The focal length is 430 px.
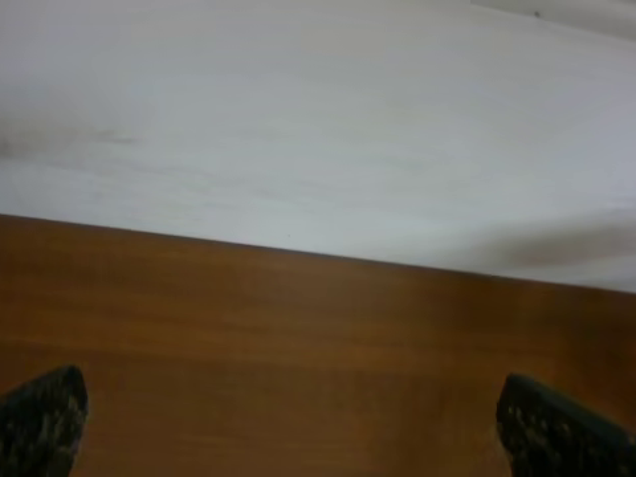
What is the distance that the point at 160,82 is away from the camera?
0.33 meters

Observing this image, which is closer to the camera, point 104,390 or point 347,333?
point 104,390

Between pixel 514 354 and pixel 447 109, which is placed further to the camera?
pixel 514 354

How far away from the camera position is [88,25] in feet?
0.95

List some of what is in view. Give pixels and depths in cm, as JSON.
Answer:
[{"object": "white wall", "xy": [301, 119], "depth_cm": 36.7}]

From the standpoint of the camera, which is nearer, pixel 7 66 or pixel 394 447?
pixel 7 66

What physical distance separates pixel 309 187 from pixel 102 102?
0.679ft

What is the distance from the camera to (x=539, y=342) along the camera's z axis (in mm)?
601

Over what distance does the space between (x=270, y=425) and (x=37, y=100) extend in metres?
0.39

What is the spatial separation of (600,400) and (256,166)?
0.54 metres

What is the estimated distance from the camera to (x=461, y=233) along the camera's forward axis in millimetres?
532

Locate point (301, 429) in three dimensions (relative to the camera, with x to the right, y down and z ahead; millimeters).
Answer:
(-19, 210, 469)

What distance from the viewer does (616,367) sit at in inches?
24.04

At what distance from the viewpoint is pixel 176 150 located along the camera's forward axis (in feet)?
1.32

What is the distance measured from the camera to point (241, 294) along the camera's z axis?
1.733ft

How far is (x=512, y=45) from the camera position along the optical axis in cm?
30.4

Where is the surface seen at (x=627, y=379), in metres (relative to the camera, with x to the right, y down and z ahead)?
(0.428, 0.195, 0.605)

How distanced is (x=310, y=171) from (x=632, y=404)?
1.775 ft
